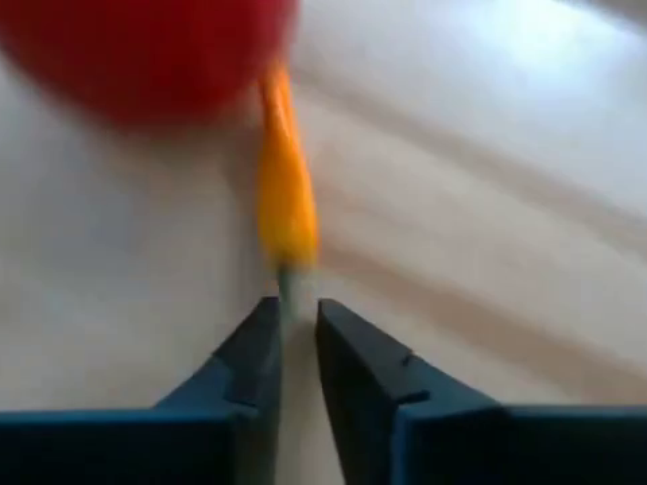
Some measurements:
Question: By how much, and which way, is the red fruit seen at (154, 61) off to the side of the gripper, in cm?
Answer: left by 3.1

